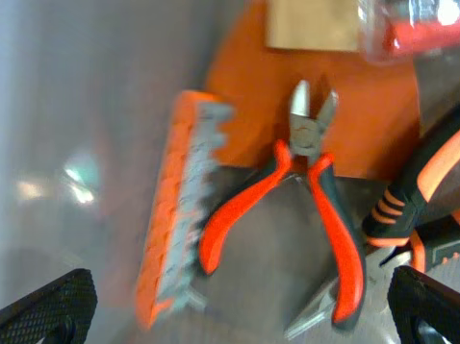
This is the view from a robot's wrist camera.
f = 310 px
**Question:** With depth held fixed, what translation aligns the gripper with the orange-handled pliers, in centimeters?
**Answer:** 2.8 centimeters to the right, then 3.1 centimeters up

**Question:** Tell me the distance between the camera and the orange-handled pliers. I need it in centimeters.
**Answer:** roughly 13.2 centimeters

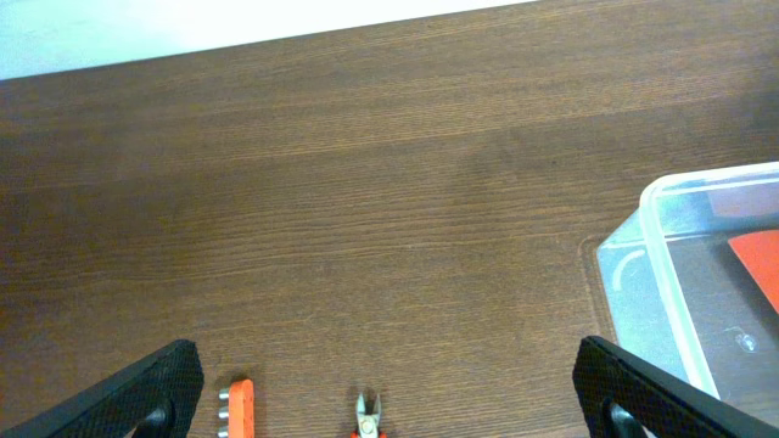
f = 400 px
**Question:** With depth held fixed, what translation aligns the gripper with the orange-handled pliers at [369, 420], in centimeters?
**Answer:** 1.4 centimeters to the left, then 17.6 centimeters down

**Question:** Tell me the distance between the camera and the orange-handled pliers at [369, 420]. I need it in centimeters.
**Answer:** roughly 27.7 centimeters

